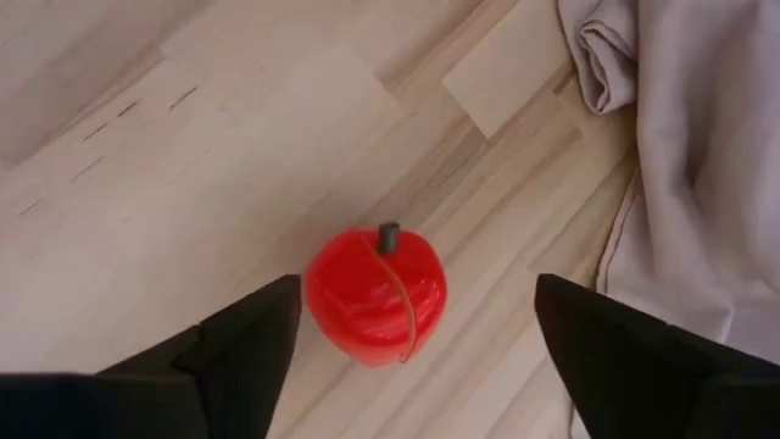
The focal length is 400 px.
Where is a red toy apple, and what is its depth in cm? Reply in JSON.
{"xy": [374, 285], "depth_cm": 15.3}
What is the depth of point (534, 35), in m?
0.223
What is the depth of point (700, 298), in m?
0.232
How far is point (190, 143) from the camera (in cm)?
17.3
